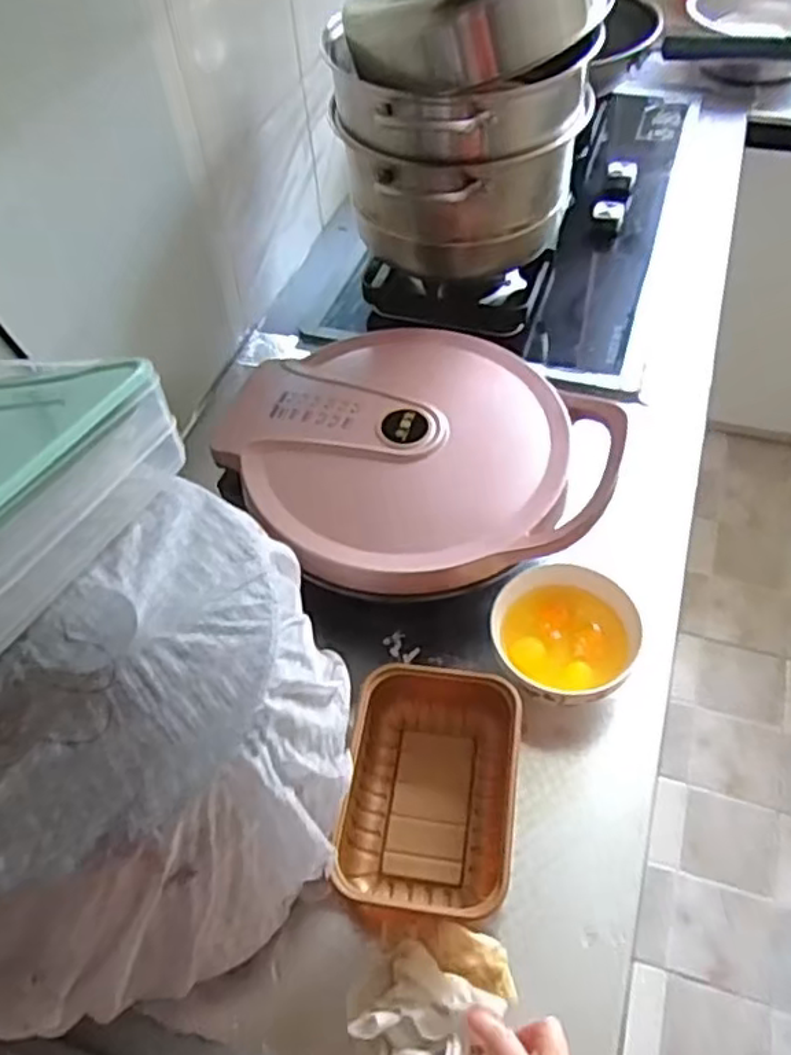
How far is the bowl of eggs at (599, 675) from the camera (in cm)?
70.7
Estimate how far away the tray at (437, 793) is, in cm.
64.3
